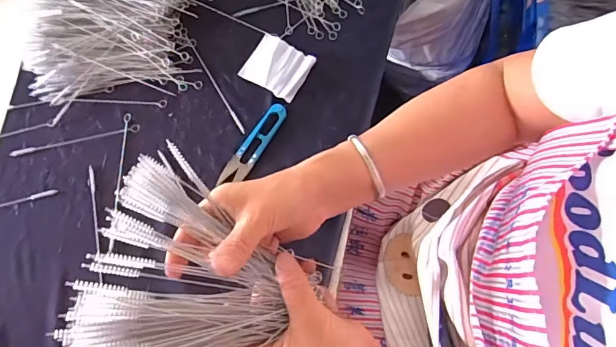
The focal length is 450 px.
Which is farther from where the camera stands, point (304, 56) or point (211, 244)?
point (304, 56)

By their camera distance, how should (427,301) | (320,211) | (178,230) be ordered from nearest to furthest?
(178,230), (320,211), (427,301)

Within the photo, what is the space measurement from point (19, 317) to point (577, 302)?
556 millimetres

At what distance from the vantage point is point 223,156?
1.741 feet

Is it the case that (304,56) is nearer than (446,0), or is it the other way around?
(304,56)

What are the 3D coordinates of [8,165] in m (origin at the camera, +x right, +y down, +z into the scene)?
(-0.373, -0.010, 0.562)

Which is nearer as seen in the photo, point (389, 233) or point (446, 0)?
point (389, 233)

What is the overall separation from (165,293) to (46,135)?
36.9 cm

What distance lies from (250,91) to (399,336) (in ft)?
1.107

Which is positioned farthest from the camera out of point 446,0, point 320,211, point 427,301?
point 446,0

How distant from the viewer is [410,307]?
0.532m

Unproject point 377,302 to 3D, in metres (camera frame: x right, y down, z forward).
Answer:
(0.083, 0.155, 0.541)

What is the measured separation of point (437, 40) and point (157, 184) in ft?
2.041

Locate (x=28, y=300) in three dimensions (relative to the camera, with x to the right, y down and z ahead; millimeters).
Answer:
(-323, 146, 523)

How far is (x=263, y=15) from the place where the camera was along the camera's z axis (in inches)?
22.51

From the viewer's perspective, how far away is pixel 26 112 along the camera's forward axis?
0.580 meters

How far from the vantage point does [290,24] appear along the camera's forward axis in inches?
22.30

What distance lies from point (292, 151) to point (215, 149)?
0.091m

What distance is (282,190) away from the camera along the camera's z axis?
0.347 metres

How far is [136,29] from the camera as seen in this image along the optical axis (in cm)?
54.4

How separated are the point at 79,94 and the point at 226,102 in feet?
0.638

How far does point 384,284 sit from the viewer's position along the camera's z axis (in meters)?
0.548

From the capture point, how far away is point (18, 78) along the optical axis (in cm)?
59.1
